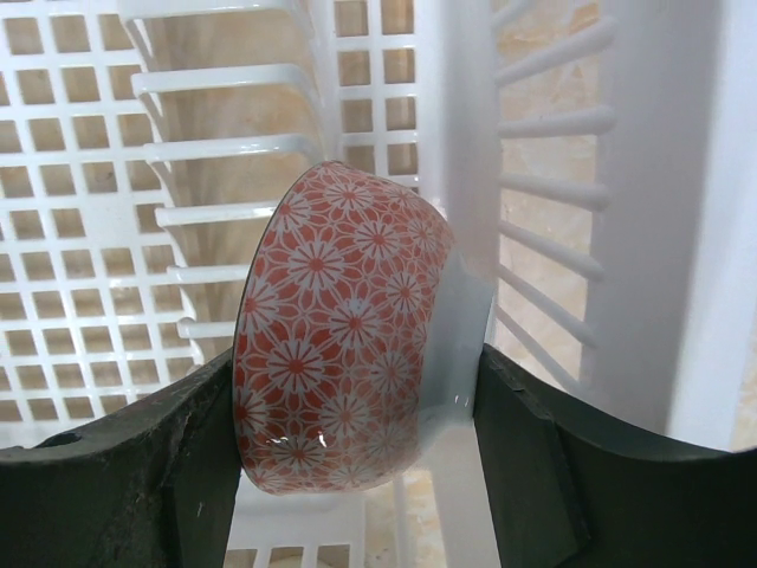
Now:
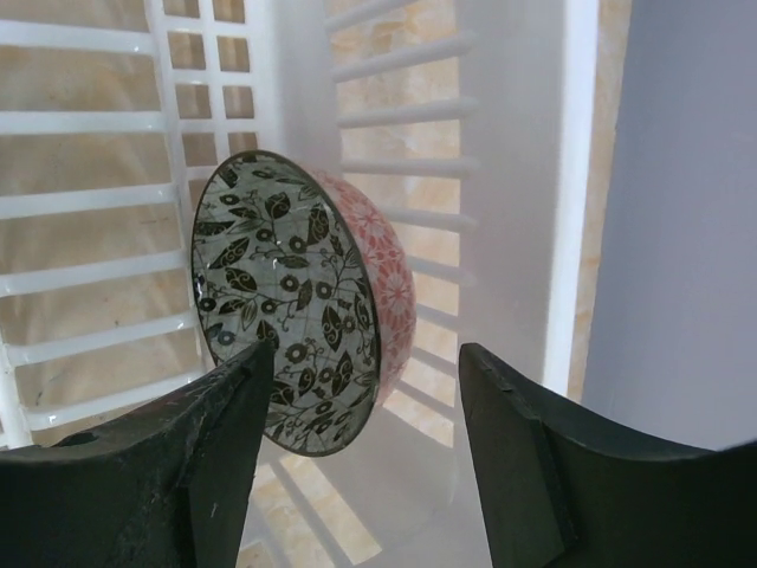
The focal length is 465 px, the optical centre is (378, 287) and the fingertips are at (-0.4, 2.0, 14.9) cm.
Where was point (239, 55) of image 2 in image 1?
[408, 65]
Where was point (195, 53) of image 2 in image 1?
[362, 69]
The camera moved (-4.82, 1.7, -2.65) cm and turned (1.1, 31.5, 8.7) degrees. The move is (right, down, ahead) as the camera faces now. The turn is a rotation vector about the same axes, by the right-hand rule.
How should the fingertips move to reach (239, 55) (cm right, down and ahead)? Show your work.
In image 1: (408, 65)
Lens distortion: small
Without the rotation = (408, 65) rotated by (-1.1, -31.5, -8.7) degrees = (94, 63)
Disparity in x = 94 - 239 = -145 px
Pixels from centre = 94 - 378 = -284 px
Depth = (focal length * move right - pixels from centre * move ahead) / disparity = (465 * (-4.82) - (-284) * (-2.65)) / (-145) = (-2241.3 - 752.6) / (-145) = -2993.9 / (-145) = 20.6 cm
Right of the camera = (x - centre x) * depth / focal length = (239 - 378) * 20.6 / 465 = -6.2 cm
Down from the camera = (y - centre y) * depth / focal length = (55 - 287) * 20.6 / 465 = -10.3 cm
From the fingertips = (right, down, depth) - fingertips = (-6.2, -10.3, 20.6) - (-0.4, 2.0, 14.9) = (-5.8, -12.3, 5.7) cm
Between the fingers? no
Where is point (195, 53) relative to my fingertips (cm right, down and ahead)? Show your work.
In image 1: (362, 69)
Lens distortion: small
Without the rotation = (362, 69) rotated by (-1.1, -31.5, -8.7) degrees = (30, 61)
Disparity in x = 30 - 195 = -165 px
Pixels from centre = 30 - 378 = -348 px
Depth = (focal length * move right - pixels from centre * move ahead) / disparity = (465 * (-4.82) - (-348) * (-2.65)) / (-165) = (-2241.3 - 922.2) / (-165) = -3163.5 / (-165) = 19.2 cm
Right of the camera = (x - centre x) * depth / focal length = (195 - 378) * 19.2 / 465 = -7.6 cm
Down from the camera = (y - centre y) * depth / focal length = (53 - 287) * 19.2 / 465 = -9.7 cm
From the fingertips = (right, down, depth) - fingertips = (-7.6, -9.7, 19.2) - (-0.4, 2.0, 14.9) = (-7.2, -11.7, 4.3) cm
Between the fingers? no
